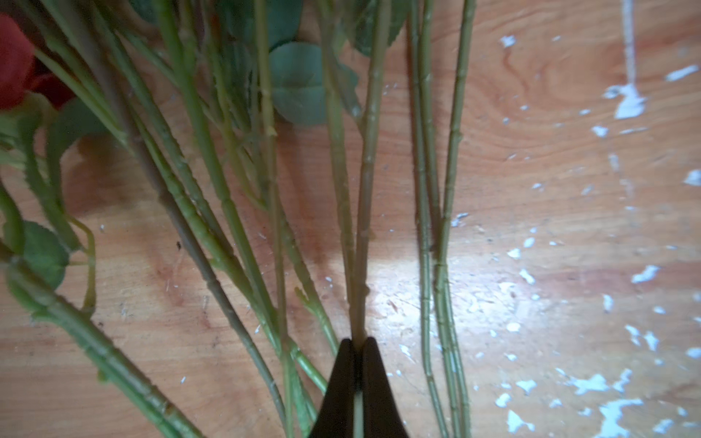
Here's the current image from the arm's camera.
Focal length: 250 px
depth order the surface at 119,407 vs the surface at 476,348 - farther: surface at 119,407
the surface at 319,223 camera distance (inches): 5.1
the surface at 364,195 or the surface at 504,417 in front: surface at 364,195
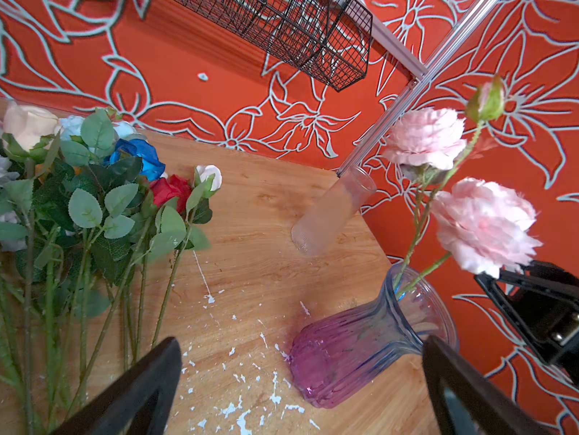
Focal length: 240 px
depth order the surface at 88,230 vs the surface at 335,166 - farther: surface at 335,166
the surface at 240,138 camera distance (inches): 25.9
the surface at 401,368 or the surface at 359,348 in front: surface at 359,348
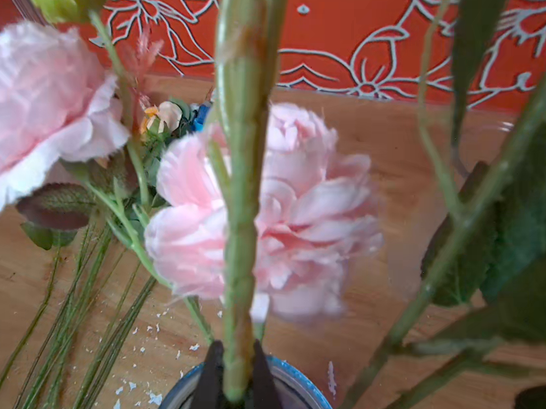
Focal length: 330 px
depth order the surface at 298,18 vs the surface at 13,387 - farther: surface at 298,18
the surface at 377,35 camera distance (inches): 20.3
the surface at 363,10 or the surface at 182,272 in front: surface at 182,272
